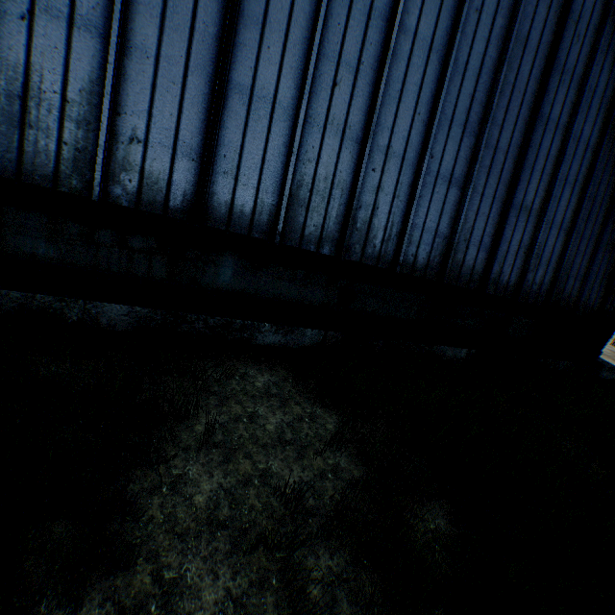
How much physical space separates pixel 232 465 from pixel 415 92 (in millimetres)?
7517

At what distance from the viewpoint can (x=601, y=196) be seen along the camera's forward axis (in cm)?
920

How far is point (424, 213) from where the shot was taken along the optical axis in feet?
23.0

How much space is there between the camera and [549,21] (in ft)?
23.5

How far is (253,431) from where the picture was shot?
4.36 metres

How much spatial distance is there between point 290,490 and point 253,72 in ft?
20.8

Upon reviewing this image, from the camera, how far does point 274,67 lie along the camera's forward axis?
5258 millimetres

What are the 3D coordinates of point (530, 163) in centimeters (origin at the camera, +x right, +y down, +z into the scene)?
(573, -368, 789)

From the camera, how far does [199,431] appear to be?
4.08 metres

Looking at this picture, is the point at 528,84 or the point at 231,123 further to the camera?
the point at 528,84

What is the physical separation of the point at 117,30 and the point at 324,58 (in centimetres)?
325

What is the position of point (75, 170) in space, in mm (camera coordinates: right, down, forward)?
(-3455, -2039, 4578)

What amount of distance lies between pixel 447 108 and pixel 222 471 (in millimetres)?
8030

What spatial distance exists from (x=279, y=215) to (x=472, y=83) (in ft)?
17.5

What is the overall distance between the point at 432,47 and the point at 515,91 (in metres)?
2.56

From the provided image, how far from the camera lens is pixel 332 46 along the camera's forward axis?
5.53 meters

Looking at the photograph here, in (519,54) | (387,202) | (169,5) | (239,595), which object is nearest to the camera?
(239,595)

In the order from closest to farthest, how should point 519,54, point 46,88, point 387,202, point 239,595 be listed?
point 239,595 < point 46,88 < point 387,202 < point 519,54

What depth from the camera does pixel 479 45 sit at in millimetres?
6613

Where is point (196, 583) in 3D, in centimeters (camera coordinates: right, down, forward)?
(-95, 236, 263)

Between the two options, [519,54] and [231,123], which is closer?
[231,123]

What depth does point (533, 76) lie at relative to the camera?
7.32m

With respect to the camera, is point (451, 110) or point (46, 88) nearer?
point (46, 88)
